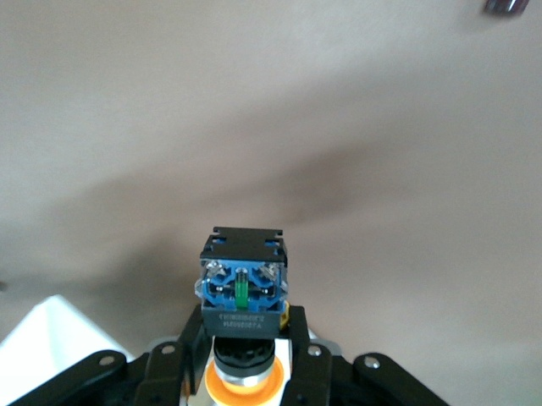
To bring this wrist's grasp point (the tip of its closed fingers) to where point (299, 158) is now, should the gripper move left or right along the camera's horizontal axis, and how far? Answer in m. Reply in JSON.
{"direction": "right", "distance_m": 0.043}

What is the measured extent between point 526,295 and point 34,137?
2.298 ft

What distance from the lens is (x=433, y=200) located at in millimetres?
392

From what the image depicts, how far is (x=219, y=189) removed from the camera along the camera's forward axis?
1.439 ft

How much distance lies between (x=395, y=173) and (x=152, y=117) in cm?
30.8

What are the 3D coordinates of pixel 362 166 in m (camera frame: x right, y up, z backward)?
(0.106, 0.046, -0.391)

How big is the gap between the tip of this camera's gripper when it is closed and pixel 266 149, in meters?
0.272

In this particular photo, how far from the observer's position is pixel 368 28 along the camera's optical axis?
33.3cm

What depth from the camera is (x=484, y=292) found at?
0.428 metres

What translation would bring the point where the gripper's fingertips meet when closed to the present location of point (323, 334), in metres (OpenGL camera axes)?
(0.088, -0.143, -0.343)

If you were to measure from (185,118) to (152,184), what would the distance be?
4.29 inches

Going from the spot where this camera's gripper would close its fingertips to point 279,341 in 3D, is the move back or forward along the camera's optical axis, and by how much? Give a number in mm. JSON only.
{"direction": "forward", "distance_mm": 113}

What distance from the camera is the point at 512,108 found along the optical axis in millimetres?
338

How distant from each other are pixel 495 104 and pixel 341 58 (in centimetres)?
16.8

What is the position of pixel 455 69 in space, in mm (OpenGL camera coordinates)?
(187, 138, -333)

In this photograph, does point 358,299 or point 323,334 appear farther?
point 323,334

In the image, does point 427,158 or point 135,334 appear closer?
point 427,158

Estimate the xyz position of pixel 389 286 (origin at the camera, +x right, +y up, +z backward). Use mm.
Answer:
(161, -113, -450)

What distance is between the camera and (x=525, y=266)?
1.324ft

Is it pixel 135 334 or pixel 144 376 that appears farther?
pixel 135 334

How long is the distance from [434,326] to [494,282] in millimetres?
103

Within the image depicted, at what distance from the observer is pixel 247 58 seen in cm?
36.6

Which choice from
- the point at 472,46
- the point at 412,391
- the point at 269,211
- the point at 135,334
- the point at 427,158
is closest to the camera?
the point at 412,391

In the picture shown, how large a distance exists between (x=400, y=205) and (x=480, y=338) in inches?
9.44

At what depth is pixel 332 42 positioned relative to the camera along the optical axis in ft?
1.129

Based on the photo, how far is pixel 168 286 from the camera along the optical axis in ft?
1.720

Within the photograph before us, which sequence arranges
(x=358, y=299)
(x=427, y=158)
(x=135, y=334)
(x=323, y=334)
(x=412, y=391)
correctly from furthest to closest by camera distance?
(x=135, y=334)
(x=323, y=334)
(x=358, y=299)
(x=427, y=158)
(x=412, y=391)
